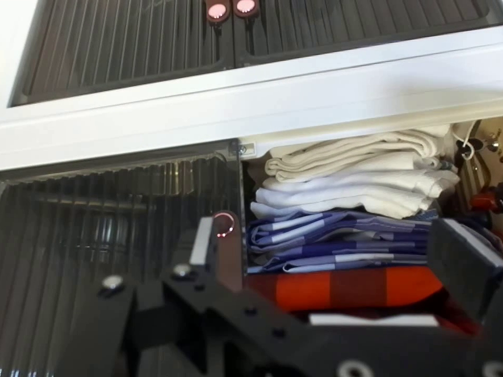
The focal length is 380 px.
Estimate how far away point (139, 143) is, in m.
0.290
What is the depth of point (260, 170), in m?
0.356
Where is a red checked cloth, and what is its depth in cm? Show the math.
Location: (358, 288)
Edge pixels: (343, 270), (345, 309)
Size in pixels = sqrt((345 - 343)^2 + (309 - 270)^2) = 39 px
True size: about 3.0 cm
Distance = focal length * true size / size in pixels = 380 * 3.0 / 39 = 29.2 cm
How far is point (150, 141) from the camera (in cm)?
28.9
